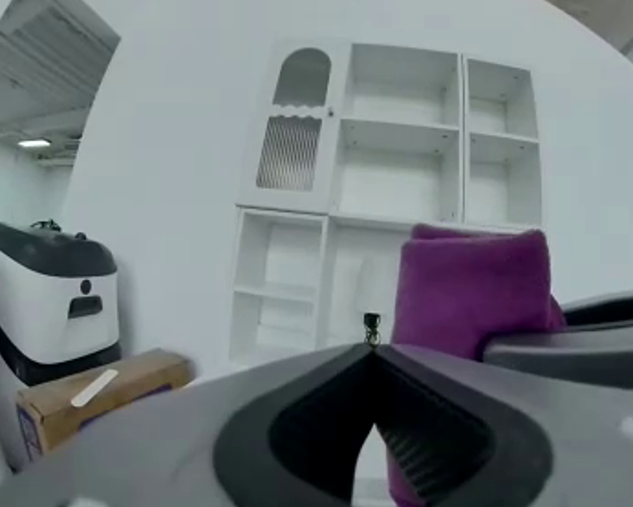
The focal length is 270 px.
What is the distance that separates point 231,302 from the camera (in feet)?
2.84

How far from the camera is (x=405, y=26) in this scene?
1001 mm

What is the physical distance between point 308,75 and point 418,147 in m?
0.47

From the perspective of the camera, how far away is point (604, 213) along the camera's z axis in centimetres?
80.8

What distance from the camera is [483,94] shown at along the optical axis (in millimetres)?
875

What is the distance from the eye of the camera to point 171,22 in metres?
1.29

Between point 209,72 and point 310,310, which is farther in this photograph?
point 209,72

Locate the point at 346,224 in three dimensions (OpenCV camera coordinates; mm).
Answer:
(102, -99, 937)

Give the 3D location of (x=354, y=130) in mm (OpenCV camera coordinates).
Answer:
(120, -418, 876)

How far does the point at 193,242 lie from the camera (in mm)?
1175

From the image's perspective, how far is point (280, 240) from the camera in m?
1.09

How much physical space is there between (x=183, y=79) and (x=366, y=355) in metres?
1.62

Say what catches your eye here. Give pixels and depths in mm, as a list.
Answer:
- cloth (471,282): 104 mm

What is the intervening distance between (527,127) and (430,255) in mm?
1015

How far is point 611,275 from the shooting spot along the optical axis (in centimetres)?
80.3

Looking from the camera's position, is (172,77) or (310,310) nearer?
(310,310)

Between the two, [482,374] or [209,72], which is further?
[209,72]

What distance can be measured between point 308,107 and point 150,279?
101.9cm
